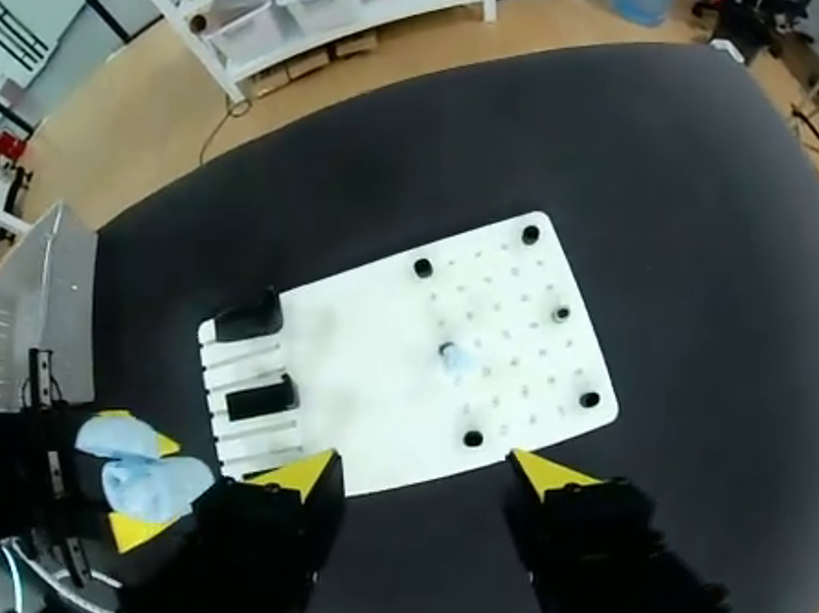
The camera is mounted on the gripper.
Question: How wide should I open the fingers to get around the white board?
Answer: ~15.6 cm

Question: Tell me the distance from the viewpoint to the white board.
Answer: ~24.9 cm

